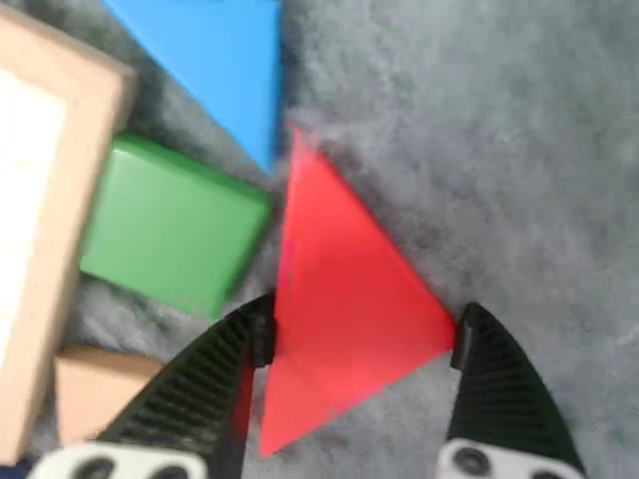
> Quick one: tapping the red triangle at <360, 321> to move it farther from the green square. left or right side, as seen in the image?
Left
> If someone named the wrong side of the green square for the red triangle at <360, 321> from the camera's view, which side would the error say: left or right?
Left
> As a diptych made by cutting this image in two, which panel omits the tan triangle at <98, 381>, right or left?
Right
